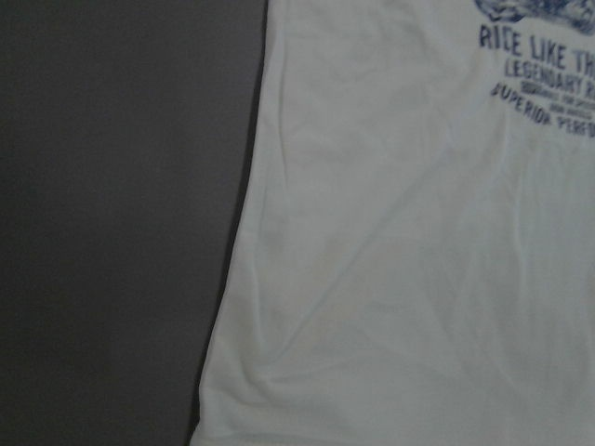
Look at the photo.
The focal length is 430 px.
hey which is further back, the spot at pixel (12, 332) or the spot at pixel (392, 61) The spot at pixel (392, 61), it's more distant.
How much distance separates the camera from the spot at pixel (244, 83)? Depth: 22.2 cm.
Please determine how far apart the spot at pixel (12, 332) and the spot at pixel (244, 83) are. Looks like 15.6 cm.
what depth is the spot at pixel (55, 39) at Maybe 19.5 cm.
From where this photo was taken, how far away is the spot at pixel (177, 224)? It's roughly 20.7 cm from the lens.
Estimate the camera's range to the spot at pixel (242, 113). It's 22.0 cm away.
